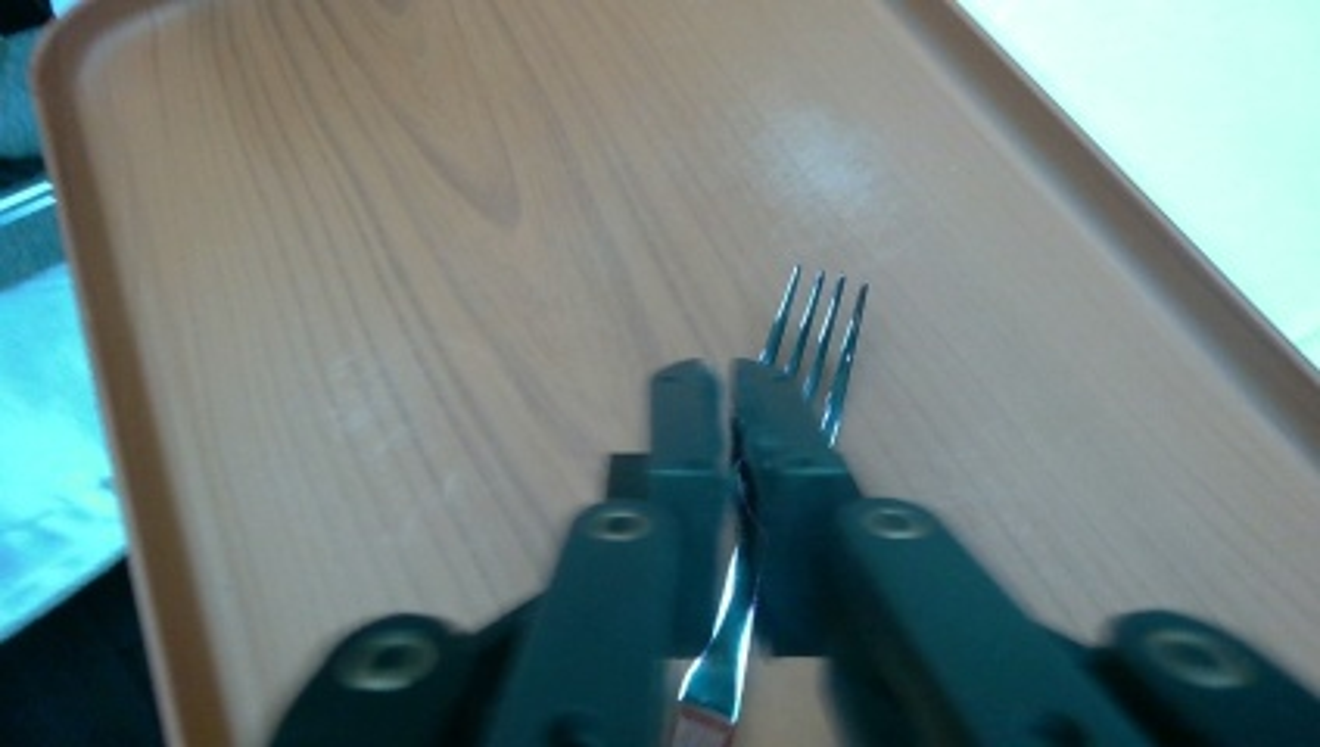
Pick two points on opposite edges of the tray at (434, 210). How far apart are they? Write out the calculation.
True span ≈ 29.8 cm
Edge pixels: (102, 376), (1246, 309)
Apparent span = √((1246 − 102)² + (376 − 309)²) = 1146 px
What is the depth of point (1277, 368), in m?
0.162
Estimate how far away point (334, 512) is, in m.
0.173
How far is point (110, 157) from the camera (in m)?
0.216
